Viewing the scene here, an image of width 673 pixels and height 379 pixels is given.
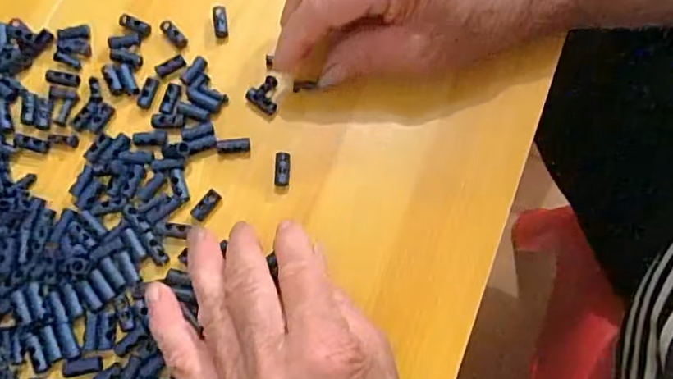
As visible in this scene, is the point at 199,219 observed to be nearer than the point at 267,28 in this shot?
Yes

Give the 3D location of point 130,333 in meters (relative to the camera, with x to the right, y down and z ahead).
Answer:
(-0.105, 0.073, 0.287)

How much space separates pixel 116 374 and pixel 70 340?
0.098ft

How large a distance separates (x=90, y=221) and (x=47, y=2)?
0.146 metres

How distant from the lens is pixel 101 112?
12.75 inches

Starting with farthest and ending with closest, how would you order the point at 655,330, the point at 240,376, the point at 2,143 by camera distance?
the point at 655,330 > the point at 2,143 > the point at 240,376

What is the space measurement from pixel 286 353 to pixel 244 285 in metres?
0.037

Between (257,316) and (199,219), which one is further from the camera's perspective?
(199,219)

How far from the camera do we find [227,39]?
33.9 centimetres

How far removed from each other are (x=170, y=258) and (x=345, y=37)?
0.495 feet

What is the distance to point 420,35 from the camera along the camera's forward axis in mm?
287

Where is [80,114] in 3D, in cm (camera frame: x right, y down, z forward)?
(-14.7, -4.3, 32.4)

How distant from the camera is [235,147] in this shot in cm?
31.6

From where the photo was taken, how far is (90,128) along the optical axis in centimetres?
32.1

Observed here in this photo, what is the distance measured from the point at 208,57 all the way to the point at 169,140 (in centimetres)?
5.7

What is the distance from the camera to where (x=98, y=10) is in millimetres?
342

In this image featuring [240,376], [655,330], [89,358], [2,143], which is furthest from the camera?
[655,330]

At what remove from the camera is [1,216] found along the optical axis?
0.301 metres

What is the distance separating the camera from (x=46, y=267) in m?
0.294

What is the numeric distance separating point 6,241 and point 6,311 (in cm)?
3.6

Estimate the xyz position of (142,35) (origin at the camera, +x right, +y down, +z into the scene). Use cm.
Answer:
(-11.6, -9.2, 33.7)

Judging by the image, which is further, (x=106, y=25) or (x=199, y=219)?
(x=106, y=25)

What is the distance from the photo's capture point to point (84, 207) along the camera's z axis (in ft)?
1.000
